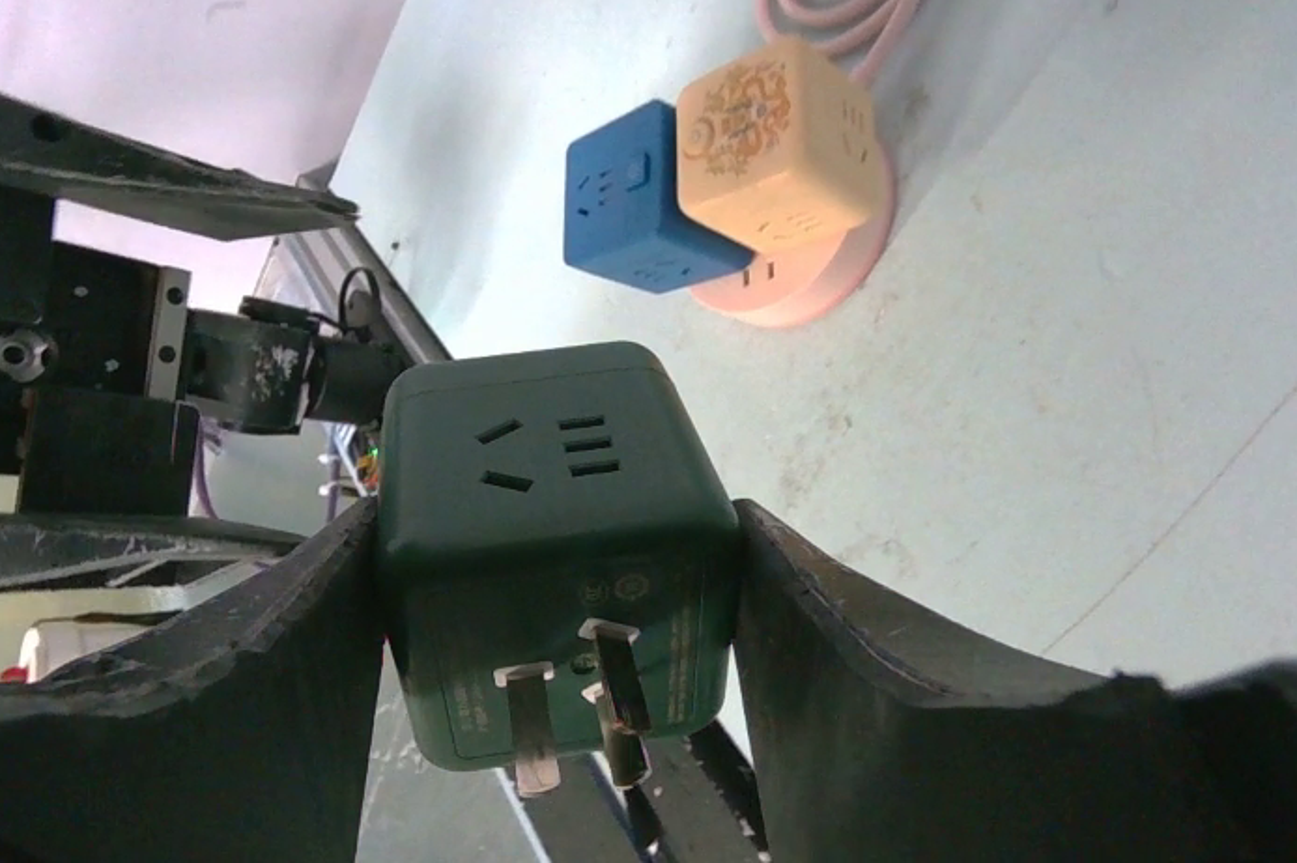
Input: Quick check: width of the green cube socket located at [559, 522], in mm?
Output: 53
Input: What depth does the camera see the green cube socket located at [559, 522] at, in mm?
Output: 120
